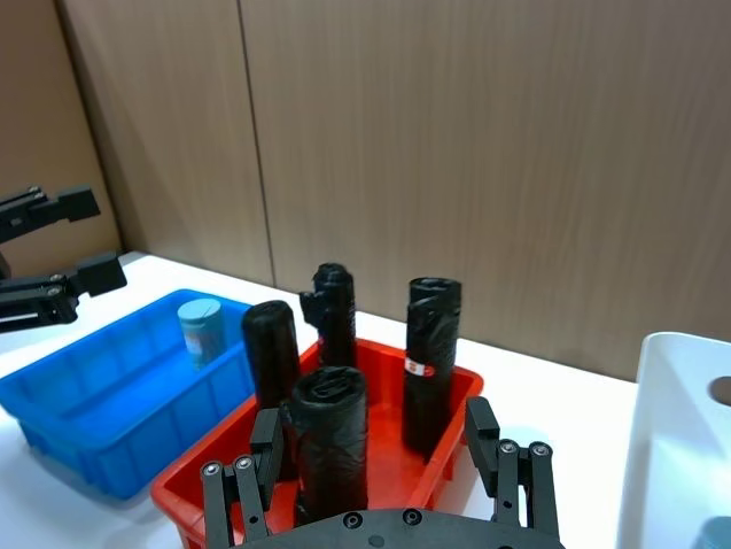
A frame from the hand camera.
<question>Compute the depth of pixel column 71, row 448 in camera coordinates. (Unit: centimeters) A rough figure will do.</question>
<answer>I'd say 36 centimeters.</answer>
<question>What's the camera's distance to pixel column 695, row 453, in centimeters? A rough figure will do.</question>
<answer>About 41 centimeters.</answer>
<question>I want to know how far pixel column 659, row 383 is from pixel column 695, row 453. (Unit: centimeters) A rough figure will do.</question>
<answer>My estimate is 8 centimeters.</answer>
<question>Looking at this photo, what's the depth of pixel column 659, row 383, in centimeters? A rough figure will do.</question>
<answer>That's 41 centimeters.</answer>
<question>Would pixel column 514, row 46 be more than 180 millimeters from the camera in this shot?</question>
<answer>Yes.</answer>
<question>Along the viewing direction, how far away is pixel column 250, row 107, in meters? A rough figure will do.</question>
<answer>About 0.64 meters.</answer>
